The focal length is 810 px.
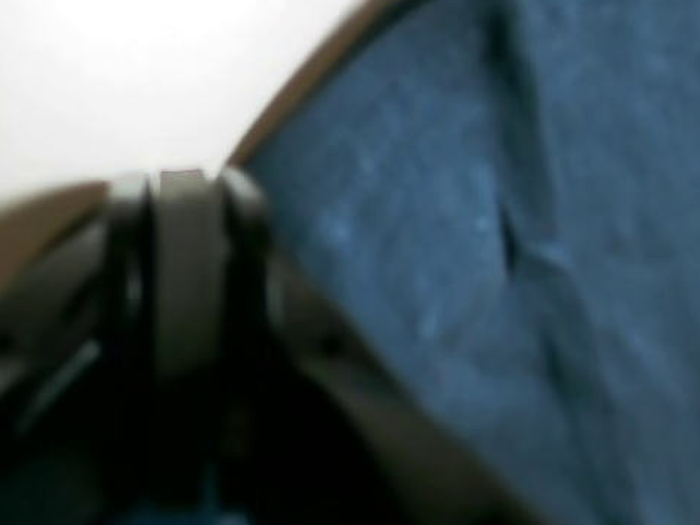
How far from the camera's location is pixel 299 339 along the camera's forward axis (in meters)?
0.088

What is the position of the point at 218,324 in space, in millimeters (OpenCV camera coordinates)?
(-17, 8, 101)

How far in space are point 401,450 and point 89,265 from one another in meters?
0.044

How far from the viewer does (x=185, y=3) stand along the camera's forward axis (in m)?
0.115

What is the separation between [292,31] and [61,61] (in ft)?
0.131

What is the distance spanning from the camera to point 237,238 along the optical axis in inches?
4.10

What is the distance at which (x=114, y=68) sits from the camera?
4.29 inches

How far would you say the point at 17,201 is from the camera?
10.2 centimetres

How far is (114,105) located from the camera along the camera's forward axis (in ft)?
0.360

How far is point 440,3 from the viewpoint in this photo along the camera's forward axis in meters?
0.150

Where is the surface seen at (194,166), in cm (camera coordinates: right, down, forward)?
(-2.4, -1.5, 12.0)

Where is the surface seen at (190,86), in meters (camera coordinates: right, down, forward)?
(-0.024, -0.026, 0.118)

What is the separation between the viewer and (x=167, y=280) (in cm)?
9.9

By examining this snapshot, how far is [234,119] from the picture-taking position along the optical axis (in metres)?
0.124
